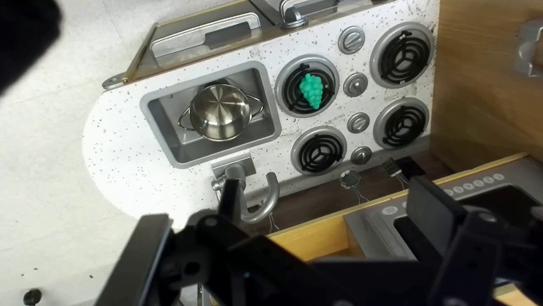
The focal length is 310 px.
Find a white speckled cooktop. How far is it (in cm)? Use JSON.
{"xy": [147, 187], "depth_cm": 70.3}
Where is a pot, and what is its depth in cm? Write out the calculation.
Position in the image: (219, 111)
Edges: (192, 99), (246, 127)
Size in the image = sqrt((246 - 192)^2 + (127 - 99)^2) = 61 px
Actual size ≈ 12.7 cm
Distance = focal length * actual size / size in the image = 310 * 12.7 / 61 = 64.5 cm
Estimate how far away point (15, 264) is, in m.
1.520
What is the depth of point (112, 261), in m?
1.630
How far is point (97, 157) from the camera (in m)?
0.641
